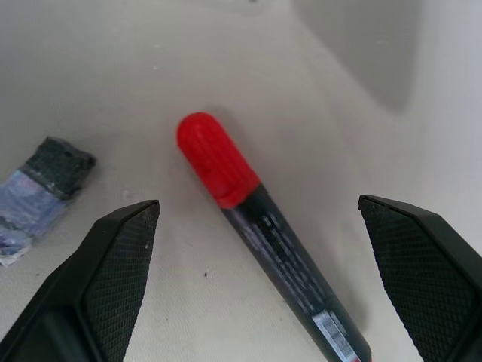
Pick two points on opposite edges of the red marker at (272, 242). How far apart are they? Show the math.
Actual size ≈ 1.7 cm
Opposite edges: (253, 256), (291, 230)
Size in pixels = √((291 - 253)² + (256 - 230)²) = 46 px
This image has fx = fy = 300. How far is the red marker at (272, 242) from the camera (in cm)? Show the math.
Distance = focal length × actual size / size in pixels = 300 × 1.7 / 46 = 11.1 cm
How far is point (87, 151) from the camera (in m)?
0.11
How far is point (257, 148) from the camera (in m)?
0.12
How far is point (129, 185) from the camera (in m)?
0.11
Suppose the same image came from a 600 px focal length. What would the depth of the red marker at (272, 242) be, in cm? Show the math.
Distance = focal length × actual size / size in pixels = 600 × 1.7 / 46 = 22.2 cm
